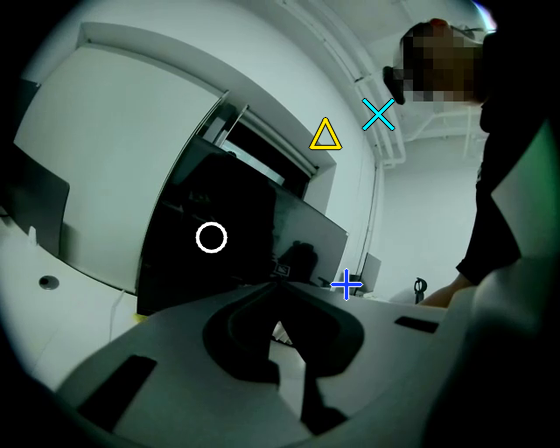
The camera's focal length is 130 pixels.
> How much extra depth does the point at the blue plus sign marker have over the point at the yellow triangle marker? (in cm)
15.4
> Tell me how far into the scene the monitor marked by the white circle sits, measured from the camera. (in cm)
23.2
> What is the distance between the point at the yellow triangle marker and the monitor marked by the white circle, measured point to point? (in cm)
100.2
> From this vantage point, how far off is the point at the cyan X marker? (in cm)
105.8
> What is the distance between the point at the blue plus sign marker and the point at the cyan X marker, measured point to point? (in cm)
185.1
